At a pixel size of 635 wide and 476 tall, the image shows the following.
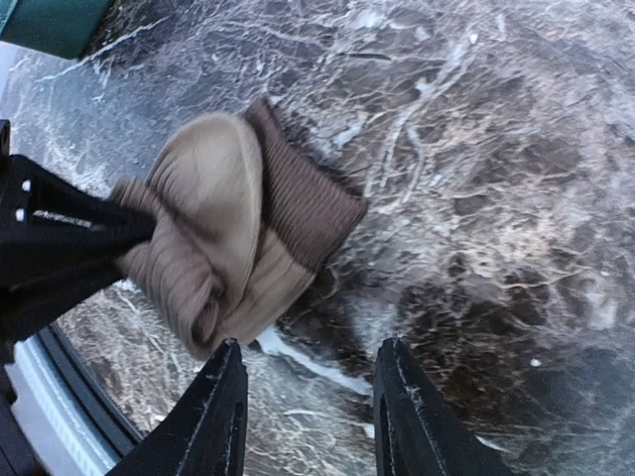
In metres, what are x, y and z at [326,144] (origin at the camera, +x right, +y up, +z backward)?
(0.007, 0.035, -0.121)

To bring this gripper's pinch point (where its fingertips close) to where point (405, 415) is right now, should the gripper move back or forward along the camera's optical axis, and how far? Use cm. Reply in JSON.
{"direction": "back", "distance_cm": 2.5}

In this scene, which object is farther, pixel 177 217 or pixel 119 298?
pixel 119 298

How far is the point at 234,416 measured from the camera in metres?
0.070

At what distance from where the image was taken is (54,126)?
0.798ft

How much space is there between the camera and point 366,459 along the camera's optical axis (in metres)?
0.109

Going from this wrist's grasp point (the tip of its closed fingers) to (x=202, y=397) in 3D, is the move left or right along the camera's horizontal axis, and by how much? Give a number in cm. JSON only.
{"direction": "left", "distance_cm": 2.0}

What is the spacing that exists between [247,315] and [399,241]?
61 mm

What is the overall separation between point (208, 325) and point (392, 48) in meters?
0.124

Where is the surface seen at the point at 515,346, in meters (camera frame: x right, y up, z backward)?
(0.065, -0.034, -0.090)

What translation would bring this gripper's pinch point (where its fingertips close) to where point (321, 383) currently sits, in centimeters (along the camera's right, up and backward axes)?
(0.4, -2.4, -3.8)

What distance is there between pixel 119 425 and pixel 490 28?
290 millimetres

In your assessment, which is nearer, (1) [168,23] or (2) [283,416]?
(2) [283,416]

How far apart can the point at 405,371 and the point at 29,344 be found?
0.363 metres

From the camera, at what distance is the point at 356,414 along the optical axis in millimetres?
112

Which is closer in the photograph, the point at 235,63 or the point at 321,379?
the point at 321,379

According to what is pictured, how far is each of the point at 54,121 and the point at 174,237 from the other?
24.4cm

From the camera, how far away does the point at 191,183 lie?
0.434 ft

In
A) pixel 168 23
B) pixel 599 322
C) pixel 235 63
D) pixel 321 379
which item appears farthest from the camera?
pixel 168 23

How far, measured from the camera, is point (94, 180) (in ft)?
0.639

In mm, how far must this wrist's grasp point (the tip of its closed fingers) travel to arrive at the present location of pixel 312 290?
43

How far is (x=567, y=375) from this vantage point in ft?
0.265

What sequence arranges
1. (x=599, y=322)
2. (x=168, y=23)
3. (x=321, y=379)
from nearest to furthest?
(x=599, y=322) → (x=321, y=379) → (x=168, y=23)

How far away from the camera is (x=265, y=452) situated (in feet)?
0.421

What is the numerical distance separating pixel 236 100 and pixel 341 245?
81mm

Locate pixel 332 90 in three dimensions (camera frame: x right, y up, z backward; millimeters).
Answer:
(10, 56, -121)

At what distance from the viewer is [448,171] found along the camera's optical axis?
0.102 meters
